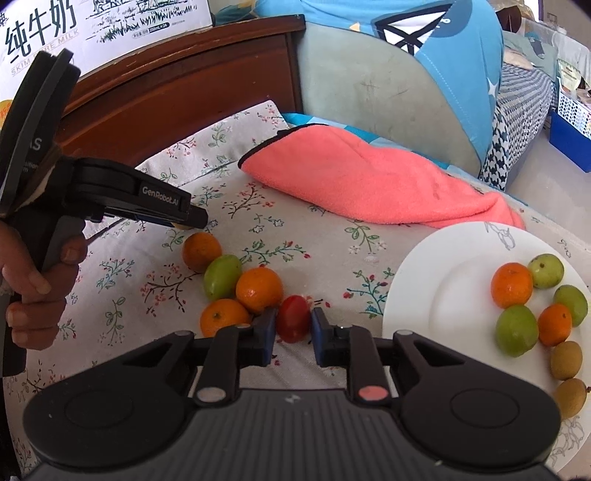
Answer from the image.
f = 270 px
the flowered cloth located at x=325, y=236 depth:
225 mm.
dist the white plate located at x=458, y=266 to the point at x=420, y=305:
50 mm.
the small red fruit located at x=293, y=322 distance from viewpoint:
136 mm.
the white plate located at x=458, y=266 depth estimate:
175 mm.
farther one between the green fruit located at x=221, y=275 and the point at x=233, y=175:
The point at x=233, y=175.
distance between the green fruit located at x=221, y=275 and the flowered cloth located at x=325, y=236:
91 mm.
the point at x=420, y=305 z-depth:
158 mm.
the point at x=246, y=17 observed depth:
396 mm.
